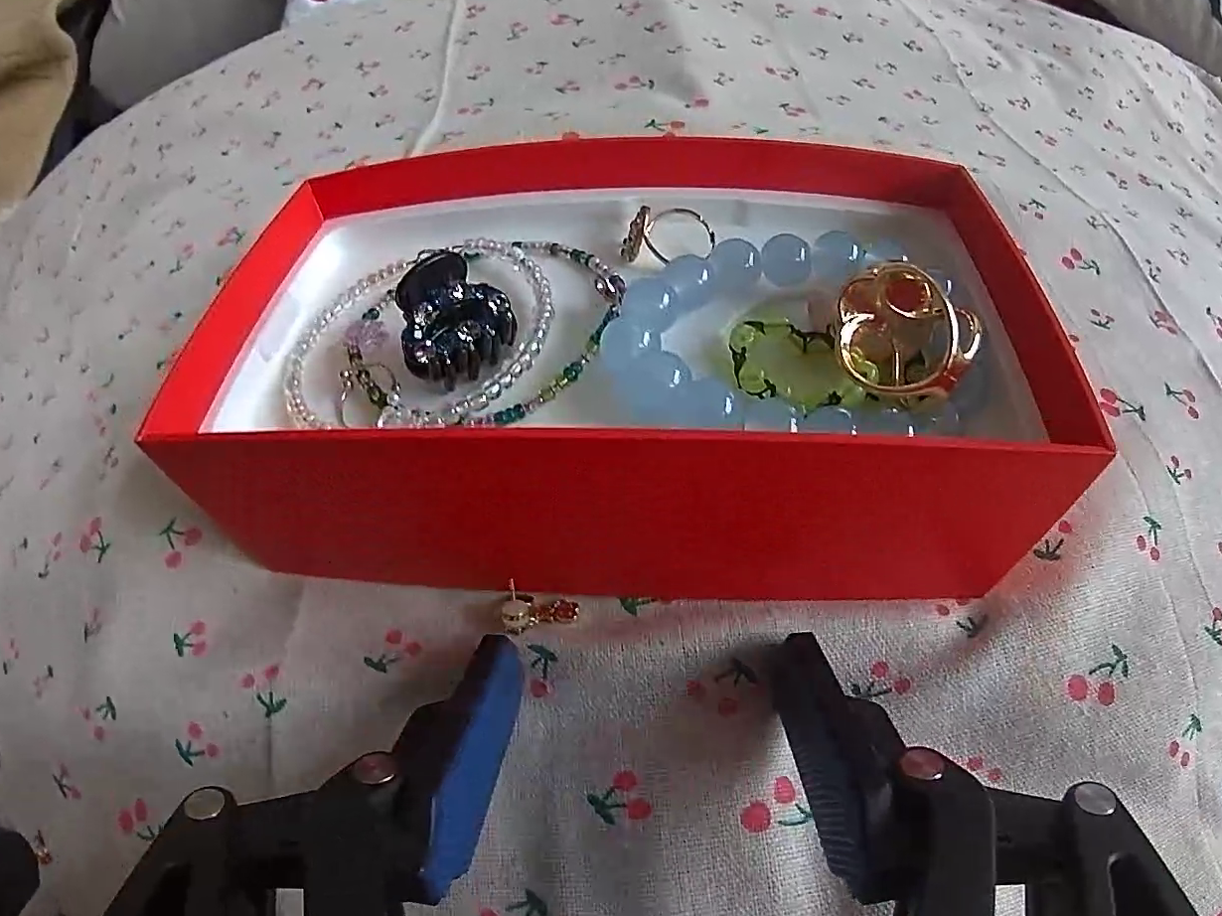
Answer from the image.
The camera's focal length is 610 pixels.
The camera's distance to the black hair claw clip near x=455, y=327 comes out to 11cm.
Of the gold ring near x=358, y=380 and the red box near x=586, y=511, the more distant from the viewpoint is the gold ring.
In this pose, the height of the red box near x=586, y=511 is 5cm.
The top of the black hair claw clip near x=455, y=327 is 5cm above the bed.
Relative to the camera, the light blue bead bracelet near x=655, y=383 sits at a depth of 11cm.
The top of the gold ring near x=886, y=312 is 5cm above the bed.
